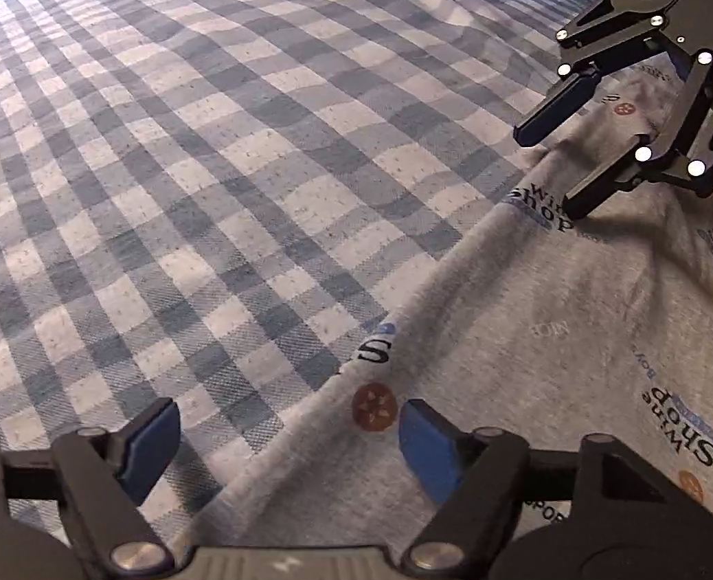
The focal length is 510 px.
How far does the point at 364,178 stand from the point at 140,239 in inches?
4.31

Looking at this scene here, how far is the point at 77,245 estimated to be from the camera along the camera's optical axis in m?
0.203

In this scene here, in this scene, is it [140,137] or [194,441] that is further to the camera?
[140,137]

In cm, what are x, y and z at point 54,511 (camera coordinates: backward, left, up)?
(-13.2, 9.5, -7.3)

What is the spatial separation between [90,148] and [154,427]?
0.635 ft

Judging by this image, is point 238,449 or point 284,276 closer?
point 238,449

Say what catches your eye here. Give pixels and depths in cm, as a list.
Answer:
- blue checked bed sheet (144, 138): 24.9 cm

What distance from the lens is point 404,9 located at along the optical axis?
0.383 metres

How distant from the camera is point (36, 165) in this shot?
0.232 m

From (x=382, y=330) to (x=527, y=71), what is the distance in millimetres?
258

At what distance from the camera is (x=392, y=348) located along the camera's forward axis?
0.181 m

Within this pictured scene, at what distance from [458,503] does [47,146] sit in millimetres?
277

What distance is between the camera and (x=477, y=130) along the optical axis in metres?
0.281

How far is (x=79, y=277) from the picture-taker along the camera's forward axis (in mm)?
193

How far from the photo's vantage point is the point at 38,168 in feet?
0.758

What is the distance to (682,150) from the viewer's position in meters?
0.189

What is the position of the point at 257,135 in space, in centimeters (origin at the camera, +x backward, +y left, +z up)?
(-25.8, 5.1, 8.2)

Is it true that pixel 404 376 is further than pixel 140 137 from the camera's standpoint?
No
